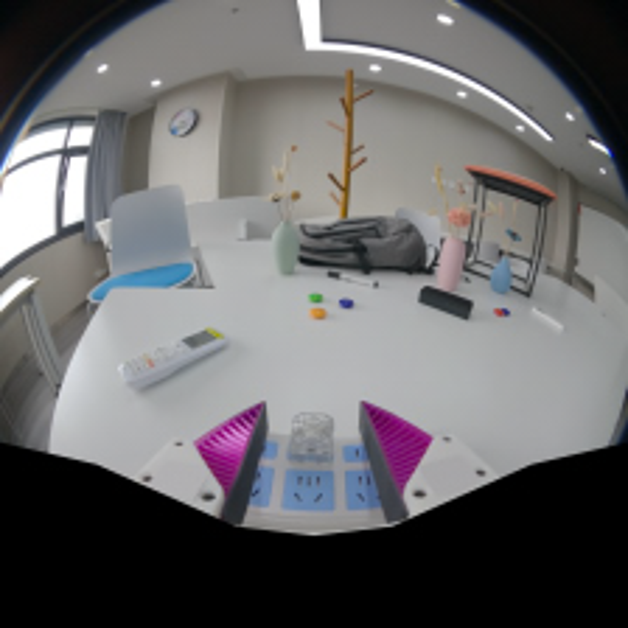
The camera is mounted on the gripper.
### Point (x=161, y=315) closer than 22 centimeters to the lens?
No

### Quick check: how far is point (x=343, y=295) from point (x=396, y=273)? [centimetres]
30.1 centimeters

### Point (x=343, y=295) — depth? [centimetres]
56.1 centimeters

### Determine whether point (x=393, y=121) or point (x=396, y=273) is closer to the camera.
Point (x=396, y=273)

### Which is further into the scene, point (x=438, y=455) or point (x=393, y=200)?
Point (x=393, y=200)

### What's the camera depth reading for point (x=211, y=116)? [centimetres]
174.0 centimeters

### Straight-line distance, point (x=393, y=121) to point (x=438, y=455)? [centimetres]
317.7 centimeters

